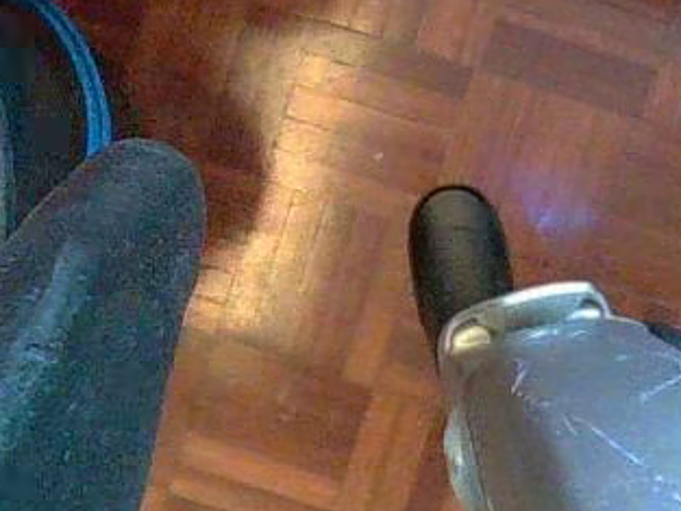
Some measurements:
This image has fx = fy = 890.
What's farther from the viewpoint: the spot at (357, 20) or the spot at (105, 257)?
Probably the spot at (357, 20).
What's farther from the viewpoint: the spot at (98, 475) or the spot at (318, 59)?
Probably the spot at (318, 59).
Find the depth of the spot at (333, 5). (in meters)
I'd say 0.626m.
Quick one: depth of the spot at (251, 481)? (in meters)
The spot at (251, 481) sits about 0.694m away.
